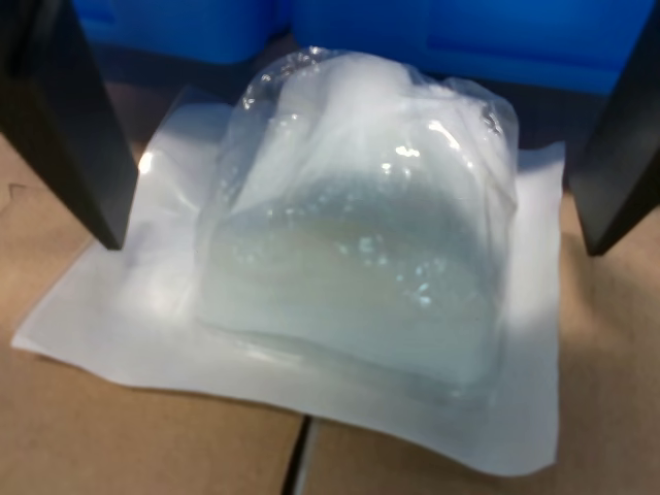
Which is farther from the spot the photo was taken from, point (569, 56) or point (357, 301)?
point (569, 56)
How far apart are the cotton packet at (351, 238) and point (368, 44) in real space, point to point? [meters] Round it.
0.06 meters
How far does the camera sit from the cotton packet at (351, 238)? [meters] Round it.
0.09 meters
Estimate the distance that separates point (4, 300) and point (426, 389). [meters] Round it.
0.08 meters
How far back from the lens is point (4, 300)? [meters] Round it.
0.12 meters
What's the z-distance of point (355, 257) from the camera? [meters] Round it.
0.09 meters
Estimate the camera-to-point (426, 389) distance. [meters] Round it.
0.10 meters
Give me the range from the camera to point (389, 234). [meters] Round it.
0.09 meters
